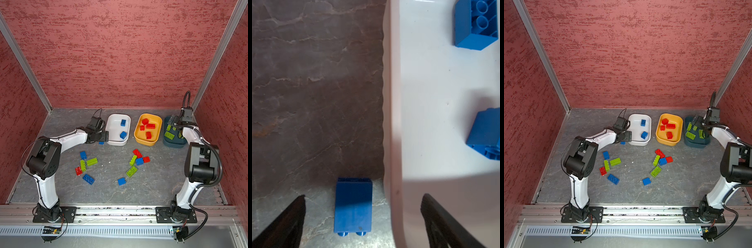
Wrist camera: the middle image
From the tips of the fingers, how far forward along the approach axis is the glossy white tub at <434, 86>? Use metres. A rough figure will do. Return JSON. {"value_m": 0.09}
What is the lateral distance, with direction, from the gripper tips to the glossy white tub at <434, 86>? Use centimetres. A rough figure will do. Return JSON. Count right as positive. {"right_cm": 8}
